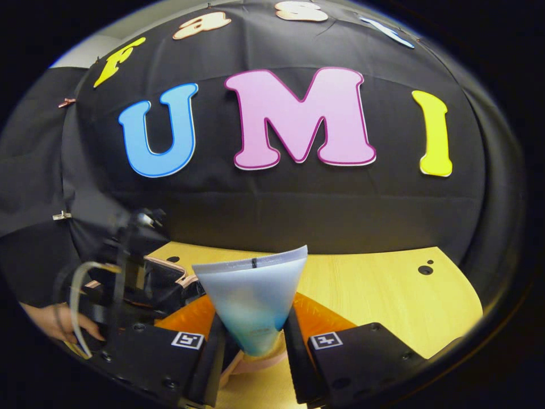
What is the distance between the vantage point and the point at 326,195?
46.7 cm

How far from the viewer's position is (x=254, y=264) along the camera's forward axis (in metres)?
0.075

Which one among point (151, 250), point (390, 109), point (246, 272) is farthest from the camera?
point (151, 250)

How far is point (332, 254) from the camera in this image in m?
0.562

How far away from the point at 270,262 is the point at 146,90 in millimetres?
662

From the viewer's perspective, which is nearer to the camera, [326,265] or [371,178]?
[371,178]

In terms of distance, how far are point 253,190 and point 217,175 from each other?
111 millimetres

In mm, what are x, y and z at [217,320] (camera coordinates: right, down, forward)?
(-31, 80, 85)

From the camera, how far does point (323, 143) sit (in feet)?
1.336

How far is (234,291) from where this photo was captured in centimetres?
7.4

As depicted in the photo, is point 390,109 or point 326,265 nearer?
point 390,109

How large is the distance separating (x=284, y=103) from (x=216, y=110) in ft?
0.590

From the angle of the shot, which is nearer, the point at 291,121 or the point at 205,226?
the point at 291,121

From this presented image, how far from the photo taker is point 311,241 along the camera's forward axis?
0.550 meters

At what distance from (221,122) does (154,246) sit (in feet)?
2.022

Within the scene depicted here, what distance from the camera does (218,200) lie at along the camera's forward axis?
522 mm

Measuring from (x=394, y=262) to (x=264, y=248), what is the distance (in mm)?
449

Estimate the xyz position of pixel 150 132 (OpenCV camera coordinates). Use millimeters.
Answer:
(-365, -257, 423)

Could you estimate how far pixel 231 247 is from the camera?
62.5 cm

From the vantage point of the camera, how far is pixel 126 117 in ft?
1.290

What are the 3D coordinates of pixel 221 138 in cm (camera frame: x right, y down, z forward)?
(-13.1, -19.9, 43.5)

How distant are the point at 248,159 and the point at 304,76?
0.299 meters

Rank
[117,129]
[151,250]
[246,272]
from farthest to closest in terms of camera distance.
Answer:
[151,250] > [117,129] > [246,272]
